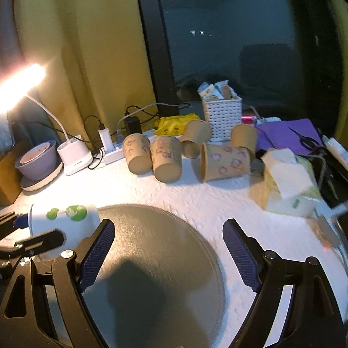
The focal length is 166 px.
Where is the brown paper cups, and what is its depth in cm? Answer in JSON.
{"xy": [165, 157], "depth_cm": 30.2}
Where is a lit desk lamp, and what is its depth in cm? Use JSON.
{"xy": [74, 157], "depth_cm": 44.4}
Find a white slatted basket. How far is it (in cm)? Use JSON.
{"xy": [222, 118], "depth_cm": 39.1}
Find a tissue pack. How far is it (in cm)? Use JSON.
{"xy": [289, 182], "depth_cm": 18.9}
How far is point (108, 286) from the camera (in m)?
0.168
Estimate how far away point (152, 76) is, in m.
0.425
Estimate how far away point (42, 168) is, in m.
0.375
